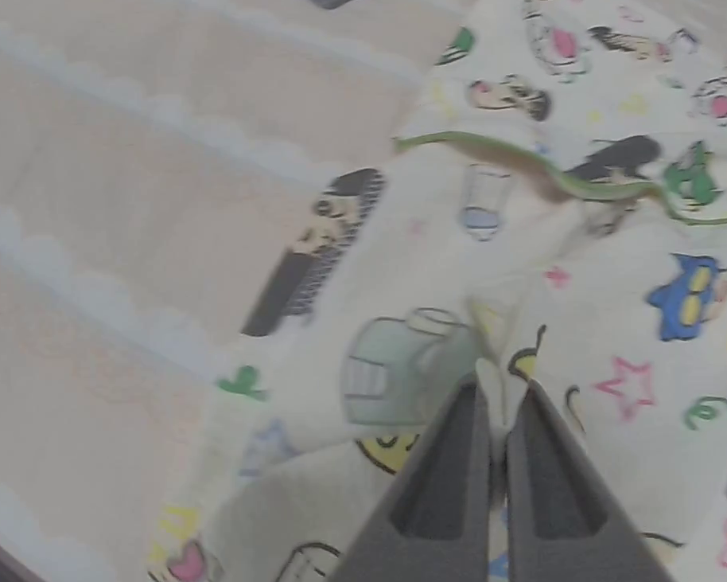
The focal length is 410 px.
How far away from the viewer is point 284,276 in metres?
0.141

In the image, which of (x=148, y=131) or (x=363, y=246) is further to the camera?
(x=148, y=131)

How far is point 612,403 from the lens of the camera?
4.89 inches

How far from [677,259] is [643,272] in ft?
0.067

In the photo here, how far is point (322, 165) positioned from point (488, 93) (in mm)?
85

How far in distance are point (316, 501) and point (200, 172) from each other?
12.1 centimetres

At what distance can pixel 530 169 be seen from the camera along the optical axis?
0.157m

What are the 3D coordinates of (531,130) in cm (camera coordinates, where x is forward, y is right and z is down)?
(15.4, 6.9, -6.6)

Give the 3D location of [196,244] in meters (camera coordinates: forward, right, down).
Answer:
(0.151, -0.060, -0.014)

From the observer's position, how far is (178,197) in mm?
156

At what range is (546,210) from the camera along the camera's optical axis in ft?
0.518

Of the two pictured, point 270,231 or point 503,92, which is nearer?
point 270,231

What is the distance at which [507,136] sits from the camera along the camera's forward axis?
146 mm

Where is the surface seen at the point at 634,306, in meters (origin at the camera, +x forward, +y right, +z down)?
(0.134, 0.098, 0.011)

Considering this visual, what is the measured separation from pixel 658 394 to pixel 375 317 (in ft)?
0.342

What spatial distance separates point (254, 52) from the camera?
0.617ft

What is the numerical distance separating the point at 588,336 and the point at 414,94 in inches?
5.31

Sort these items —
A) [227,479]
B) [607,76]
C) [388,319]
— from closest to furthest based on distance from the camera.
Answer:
[227,479] < [388,319] < [607,76]

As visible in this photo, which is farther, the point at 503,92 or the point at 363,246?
the point at 503,92

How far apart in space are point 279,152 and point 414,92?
0.072 meters

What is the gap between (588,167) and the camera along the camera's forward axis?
14.6 cm

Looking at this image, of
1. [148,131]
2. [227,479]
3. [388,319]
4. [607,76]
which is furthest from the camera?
[607,76]

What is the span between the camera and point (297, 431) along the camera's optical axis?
0.129 meters
